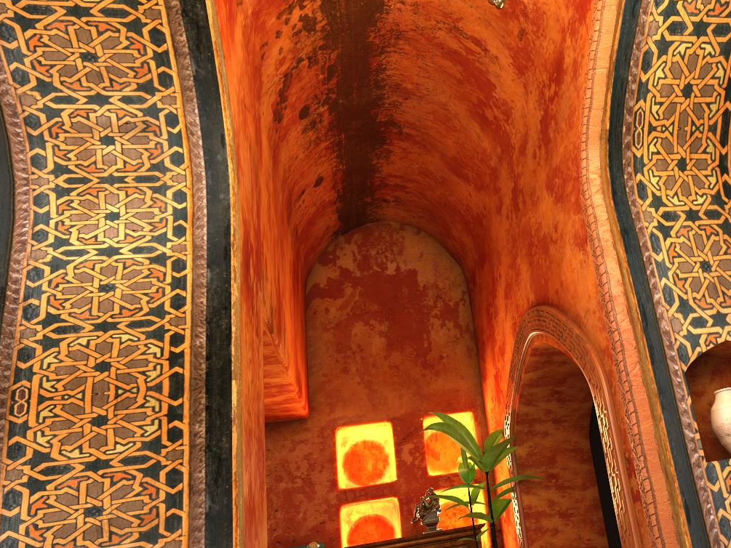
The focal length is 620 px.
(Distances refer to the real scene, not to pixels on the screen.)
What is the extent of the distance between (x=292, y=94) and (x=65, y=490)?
3444 millimetres

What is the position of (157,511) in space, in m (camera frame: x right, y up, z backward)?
(-0.87, -1.04, -2.93)

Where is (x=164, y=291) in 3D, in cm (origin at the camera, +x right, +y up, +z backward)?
(-95, -9, -335)

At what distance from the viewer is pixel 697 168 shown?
365 cm

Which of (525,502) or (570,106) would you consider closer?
(570,106)

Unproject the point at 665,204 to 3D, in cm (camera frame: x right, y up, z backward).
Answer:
(182, 45, -357)

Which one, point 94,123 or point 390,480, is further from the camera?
point 390,480

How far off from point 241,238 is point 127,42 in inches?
41.0

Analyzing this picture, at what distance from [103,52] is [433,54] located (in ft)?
9.57

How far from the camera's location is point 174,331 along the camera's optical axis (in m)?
3.26

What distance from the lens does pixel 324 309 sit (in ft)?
26.1

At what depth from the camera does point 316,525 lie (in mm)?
6954

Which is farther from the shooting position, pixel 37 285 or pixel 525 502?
pixel 525 502

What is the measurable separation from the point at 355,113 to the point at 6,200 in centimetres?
340

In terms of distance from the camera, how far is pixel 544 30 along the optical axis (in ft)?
14.4

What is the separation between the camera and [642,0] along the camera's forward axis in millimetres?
3329

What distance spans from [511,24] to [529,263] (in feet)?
6.18

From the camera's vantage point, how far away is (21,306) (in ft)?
10.9

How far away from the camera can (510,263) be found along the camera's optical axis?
5.82 m

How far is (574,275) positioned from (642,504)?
1.62 m

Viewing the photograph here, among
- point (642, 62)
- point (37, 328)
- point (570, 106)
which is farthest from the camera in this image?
point (570, 106)

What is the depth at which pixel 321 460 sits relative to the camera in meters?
7.24

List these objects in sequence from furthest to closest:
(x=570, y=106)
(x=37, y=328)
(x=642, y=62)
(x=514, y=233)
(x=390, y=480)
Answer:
(x=390, y=480) > (x=514, y=233) > (x=570, y=106) > (x=642, y=62) > (x=37, y=328)
